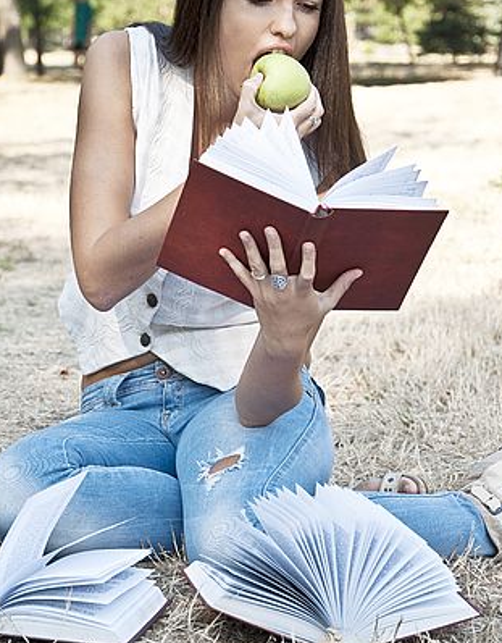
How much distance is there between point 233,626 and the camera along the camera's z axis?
2.74 metres

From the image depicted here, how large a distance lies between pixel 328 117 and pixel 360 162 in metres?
0.13

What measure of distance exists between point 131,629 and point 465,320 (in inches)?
120

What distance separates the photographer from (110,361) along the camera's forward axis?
325 cm

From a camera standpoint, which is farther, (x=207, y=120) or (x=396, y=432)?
(x=396, y=432)

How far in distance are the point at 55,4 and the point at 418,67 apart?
15.2m

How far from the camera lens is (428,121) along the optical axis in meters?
13.9

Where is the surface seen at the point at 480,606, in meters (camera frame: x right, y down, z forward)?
(0.43, 0.54, 2.76)

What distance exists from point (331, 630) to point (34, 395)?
88.5 inches

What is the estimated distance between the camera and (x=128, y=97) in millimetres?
3134

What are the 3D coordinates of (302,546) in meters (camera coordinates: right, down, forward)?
(0.09, 0.40, 2.59)

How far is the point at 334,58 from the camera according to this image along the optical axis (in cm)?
316

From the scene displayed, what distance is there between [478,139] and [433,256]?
535 cm

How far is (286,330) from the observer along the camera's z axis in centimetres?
264

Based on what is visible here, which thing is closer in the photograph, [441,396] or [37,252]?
[441,396]

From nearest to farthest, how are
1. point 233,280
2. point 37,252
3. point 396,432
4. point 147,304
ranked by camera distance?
point 233,280 < point 147,304 < point 396,432 < point 37,252

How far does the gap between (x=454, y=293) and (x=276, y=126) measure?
3575 mm

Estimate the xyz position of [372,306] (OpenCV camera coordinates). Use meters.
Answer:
(0.23, -0.03, 2.82)

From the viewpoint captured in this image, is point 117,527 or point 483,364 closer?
point 117,527

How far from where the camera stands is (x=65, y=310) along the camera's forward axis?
11.0ft

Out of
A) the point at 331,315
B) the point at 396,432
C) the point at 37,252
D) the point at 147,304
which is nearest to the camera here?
the point at 147,304

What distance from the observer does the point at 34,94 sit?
19.0m

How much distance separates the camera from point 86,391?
335cm
